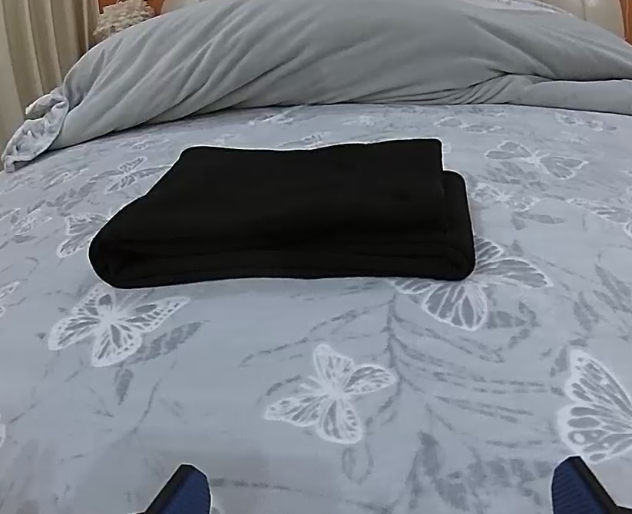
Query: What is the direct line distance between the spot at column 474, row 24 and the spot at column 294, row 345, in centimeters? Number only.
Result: 84.2
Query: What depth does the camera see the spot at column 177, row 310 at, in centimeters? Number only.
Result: 34.4
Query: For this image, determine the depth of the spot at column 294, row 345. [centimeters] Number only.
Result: 29.4
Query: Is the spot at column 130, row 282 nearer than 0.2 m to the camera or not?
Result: no
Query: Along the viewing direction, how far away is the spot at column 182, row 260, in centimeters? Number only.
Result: 36.8
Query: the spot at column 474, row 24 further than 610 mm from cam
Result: yes
